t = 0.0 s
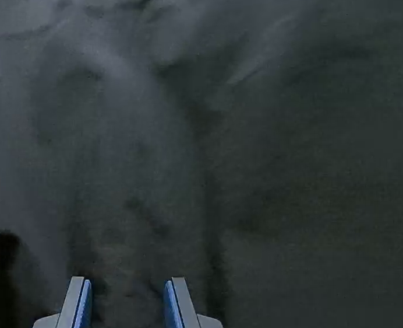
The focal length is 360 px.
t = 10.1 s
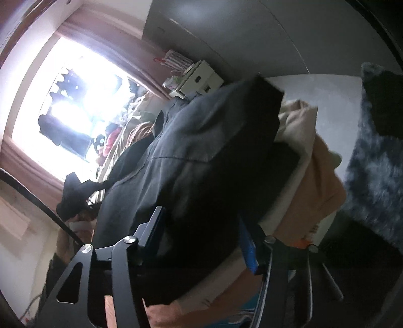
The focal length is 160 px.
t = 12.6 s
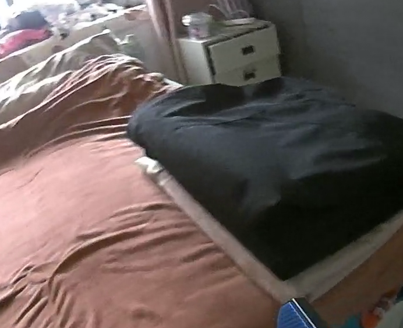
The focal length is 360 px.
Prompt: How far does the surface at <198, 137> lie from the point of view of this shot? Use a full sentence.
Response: The surface at <198, 137> sits 38.6 centimetres from the camera.

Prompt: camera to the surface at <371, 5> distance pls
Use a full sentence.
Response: The surface at <371, 5> appears at a camera distance of 132.9 centimetres.

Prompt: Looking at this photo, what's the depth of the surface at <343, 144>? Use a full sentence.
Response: From the lens, the surface at <343, 144> is about 35.7 centimetres away.

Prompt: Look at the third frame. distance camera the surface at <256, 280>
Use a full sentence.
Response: The surface at <256, 280> is at a depth of 33.7 centimetres.

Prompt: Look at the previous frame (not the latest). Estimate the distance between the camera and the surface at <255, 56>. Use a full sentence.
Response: From the lens, the surface at <255, 56> is about 107.0 centimetres away.

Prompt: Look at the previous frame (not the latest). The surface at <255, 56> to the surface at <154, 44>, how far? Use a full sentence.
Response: The surface at <255, 56> and the surface at <154, 44> are 119.2 centimetres apart.

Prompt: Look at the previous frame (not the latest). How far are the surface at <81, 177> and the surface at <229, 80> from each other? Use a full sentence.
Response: A string stretched from the surface at <81, 177> to the surface at <229, 80> would measure 216.8 centimetres.

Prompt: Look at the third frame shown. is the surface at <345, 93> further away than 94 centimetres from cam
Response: yes

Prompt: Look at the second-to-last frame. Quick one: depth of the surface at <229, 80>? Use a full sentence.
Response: The surface at <229, 80> appears at a camera distance of 161.7 centimetres.

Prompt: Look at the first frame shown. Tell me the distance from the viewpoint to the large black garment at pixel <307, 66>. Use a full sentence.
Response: Along the camera's viewing axis, the large black garment at pixel <307, 66> is 13.2 centimetres out.

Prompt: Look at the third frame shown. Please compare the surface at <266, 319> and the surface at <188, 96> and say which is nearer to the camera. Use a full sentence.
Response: Of the surface at <266, 319> and the surface at <188, 96>, the lower depth value goes to the surface at <266, 319>.

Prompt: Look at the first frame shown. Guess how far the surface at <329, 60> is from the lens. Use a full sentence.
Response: The depth of the surface at <329, 60> is 13.0 centimetres.

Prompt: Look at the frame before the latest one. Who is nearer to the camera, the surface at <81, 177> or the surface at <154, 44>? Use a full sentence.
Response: Of the surface at <81, 177> and the surface at <154, 44>, nearest the camera position is the surface at <154, 44>.

